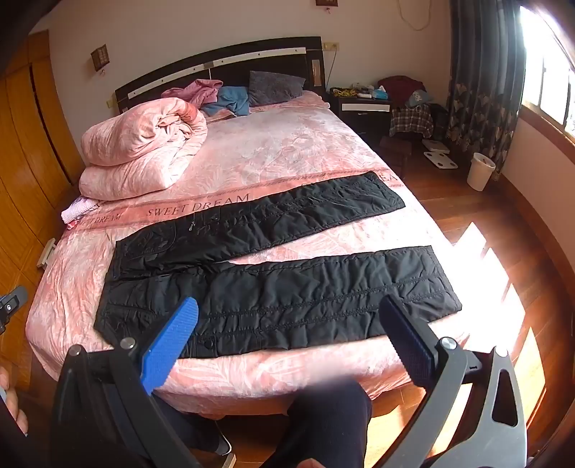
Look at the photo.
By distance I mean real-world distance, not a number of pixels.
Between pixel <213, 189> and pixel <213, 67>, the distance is 143.7 centimetres.
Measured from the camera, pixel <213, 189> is 76.6 centimetres away.
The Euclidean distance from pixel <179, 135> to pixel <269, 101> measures 80.6 centimetres.
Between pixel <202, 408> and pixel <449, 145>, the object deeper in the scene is pixel <449, 145>.
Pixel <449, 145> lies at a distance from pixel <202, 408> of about 280.0 centimetres.
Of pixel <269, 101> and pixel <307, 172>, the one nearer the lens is pixel <307, 172>.
